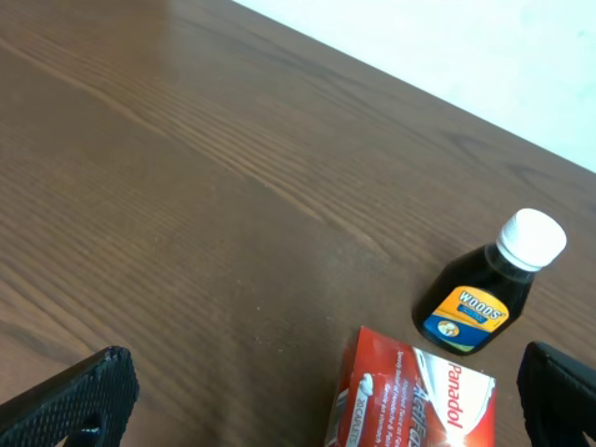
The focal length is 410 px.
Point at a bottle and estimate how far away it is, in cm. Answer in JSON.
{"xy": [471, 304], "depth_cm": 24.7}
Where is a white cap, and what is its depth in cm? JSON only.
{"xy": [532, 240], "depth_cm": 21.3}
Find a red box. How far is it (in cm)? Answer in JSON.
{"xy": [412, 401], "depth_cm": 21.3}
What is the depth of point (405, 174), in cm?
42.4
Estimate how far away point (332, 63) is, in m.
0.57
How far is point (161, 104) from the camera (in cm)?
39.5
